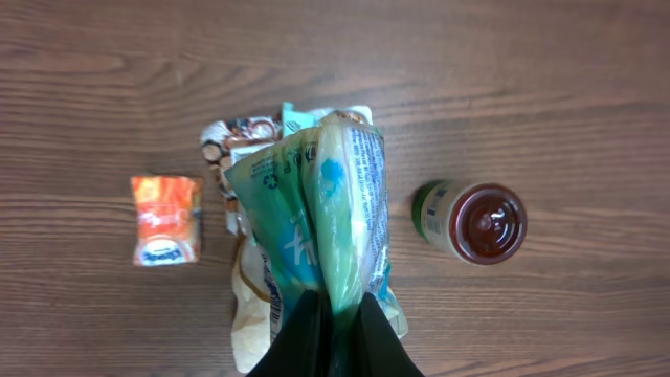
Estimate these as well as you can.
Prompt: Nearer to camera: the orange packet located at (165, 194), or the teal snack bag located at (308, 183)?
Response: The teal snack bag

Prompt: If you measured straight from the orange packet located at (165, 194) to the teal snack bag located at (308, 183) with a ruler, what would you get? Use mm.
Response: 223 mm

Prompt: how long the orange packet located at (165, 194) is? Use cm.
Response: 7.3 cm

